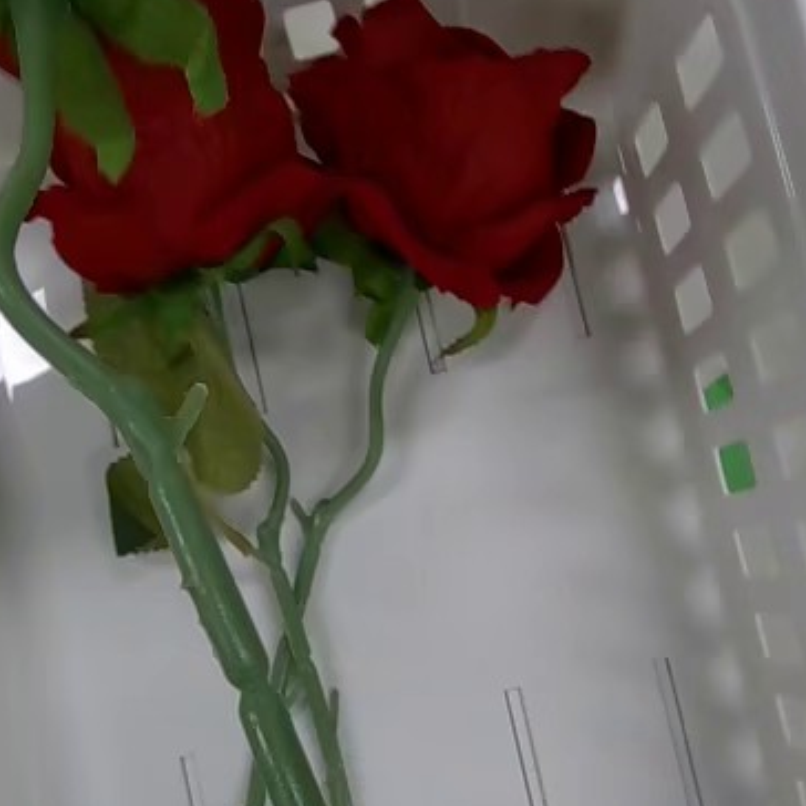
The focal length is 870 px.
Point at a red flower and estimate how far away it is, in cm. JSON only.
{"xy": [474, 169], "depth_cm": 22.3}
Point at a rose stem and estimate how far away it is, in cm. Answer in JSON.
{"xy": [326, 512], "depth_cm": 27.4}
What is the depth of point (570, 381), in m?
0.274
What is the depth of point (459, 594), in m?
0.273
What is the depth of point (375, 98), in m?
0.219
